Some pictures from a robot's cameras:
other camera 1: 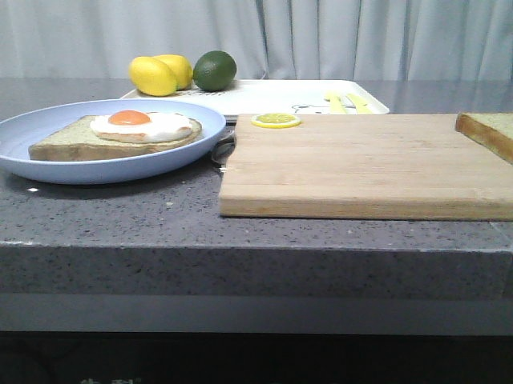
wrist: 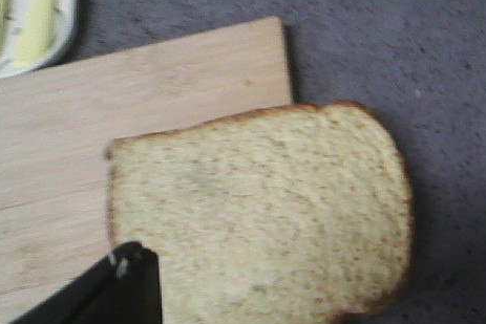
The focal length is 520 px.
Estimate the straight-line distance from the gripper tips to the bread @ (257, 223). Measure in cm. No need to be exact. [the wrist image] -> 14 cm.
